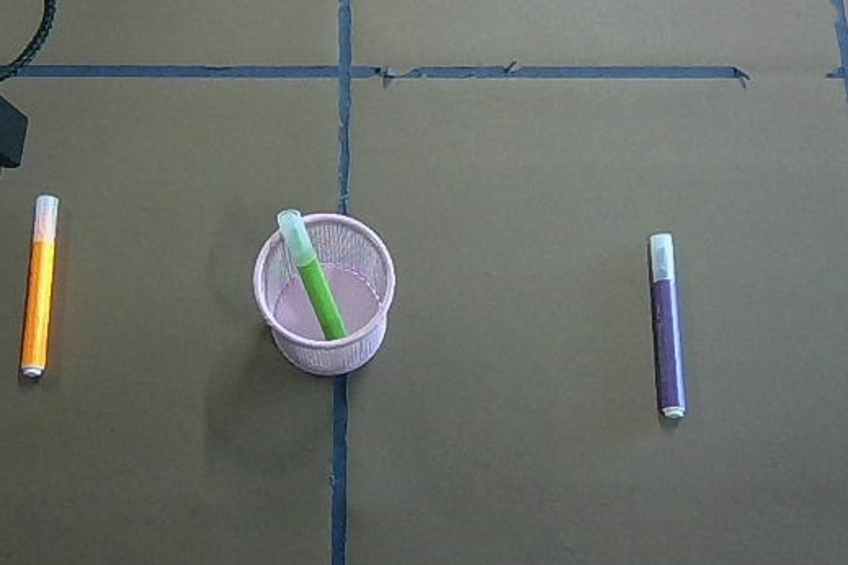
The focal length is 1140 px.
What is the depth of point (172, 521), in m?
0.78
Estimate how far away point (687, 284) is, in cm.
83.9
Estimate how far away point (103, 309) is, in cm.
82.8
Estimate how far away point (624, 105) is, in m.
0.89
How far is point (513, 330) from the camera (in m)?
0.83
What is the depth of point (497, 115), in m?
0.89
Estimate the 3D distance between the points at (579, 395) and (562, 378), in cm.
1.7
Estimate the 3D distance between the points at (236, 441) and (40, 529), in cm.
14.2
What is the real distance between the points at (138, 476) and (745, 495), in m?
0.42
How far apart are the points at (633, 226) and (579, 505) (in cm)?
21.0
